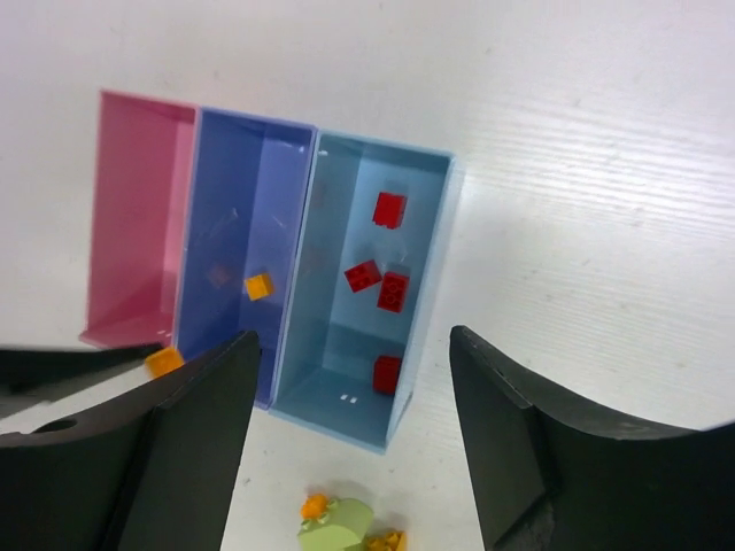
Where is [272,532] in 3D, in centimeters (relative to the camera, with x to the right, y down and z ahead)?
(-8.1, 21.2, 37.6)

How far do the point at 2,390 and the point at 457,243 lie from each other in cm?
24.2

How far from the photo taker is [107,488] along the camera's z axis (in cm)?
6.4

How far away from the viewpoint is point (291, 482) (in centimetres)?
36.3

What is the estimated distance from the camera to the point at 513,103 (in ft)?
0.900

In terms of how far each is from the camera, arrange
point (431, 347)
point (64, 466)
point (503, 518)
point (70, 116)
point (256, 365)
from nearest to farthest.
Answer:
point (64, 466)
point (503, 518)
point (256, 365)
point (431, 347)
point (70, 116)

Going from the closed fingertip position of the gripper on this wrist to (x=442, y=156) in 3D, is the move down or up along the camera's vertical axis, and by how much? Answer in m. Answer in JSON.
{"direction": "up", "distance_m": 0.080}

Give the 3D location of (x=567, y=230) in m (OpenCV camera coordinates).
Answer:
(0.121, -0.030, 0.276)

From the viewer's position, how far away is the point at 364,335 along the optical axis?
322 millimetres

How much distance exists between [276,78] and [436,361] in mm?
226

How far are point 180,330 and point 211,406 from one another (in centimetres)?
20.1

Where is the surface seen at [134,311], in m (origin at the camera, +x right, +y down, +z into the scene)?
(-0.181, 0.025, 0.347)

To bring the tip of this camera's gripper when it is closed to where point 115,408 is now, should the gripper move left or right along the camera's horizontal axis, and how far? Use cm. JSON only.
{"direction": "left", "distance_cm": 4.3}

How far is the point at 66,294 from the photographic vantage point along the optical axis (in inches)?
15.93

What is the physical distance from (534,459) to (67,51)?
45.4 centimetres

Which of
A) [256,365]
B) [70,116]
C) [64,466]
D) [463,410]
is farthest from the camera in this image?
[70,116]

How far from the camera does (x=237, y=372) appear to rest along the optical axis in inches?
4.94

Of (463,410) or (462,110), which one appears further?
(462,110)

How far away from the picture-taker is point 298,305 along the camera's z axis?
0.881 feet

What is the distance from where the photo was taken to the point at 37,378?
0.177 m

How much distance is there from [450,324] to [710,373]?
154 millimetres

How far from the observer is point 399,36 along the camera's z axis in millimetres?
288

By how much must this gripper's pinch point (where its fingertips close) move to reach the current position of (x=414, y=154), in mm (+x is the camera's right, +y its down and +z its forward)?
(29, -85, 90)

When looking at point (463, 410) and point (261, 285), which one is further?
point (261, 285)

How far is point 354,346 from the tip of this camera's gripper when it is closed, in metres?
0.179

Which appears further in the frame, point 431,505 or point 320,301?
point 431,505

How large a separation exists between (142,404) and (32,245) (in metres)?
0.420
